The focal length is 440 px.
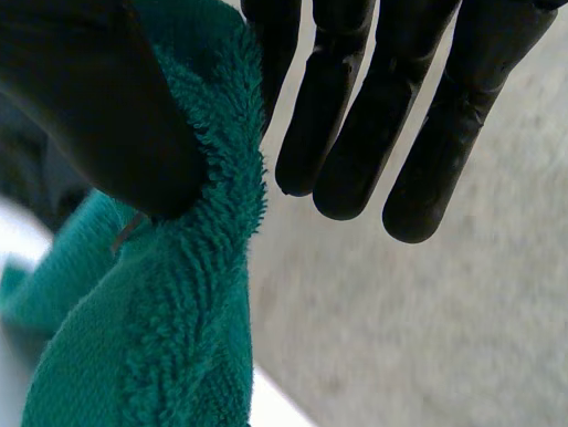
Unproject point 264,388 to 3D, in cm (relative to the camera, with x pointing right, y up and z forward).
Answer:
(-3.1, -28.1, 68.7)

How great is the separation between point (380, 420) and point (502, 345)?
8.44 inches

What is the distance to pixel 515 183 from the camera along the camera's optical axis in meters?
0.638

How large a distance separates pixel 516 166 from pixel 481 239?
0.386 ft

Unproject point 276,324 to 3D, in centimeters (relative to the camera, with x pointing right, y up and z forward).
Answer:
(-1.2, -18.9, 73.6)

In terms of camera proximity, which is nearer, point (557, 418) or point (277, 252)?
point (557, 418)

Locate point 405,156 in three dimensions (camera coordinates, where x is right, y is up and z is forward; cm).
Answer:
(19.2, 9.0, 69.7)

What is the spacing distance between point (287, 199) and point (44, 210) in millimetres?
378

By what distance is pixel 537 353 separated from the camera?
0.603 metres

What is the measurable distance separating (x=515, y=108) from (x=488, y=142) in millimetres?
60

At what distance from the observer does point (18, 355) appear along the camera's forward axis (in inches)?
16.32

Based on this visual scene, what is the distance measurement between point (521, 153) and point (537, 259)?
155mm

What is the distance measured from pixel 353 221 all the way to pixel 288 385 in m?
0.293

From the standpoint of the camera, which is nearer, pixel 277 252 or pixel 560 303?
pixel 560 303

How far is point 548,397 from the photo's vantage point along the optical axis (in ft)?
1.944

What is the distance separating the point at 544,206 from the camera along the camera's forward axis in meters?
0.622

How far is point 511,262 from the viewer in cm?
62.8

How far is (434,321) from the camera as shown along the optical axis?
2.143ft

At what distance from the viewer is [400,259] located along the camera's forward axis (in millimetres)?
680

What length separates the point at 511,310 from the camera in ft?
2.037
